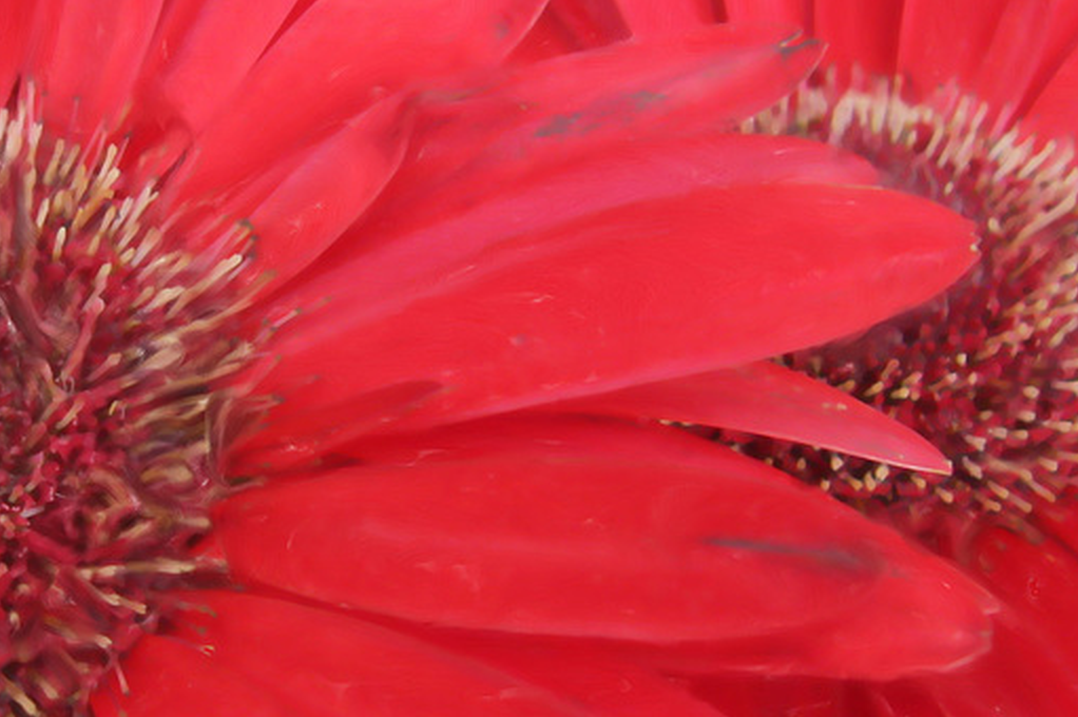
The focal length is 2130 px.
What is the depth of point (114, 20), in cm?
11.7
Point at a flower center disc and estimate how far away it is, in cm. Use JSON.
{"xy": [998, 325], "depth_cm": 11.3}
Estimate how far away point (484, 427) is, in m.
0.101
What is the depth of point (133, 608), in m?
0.105
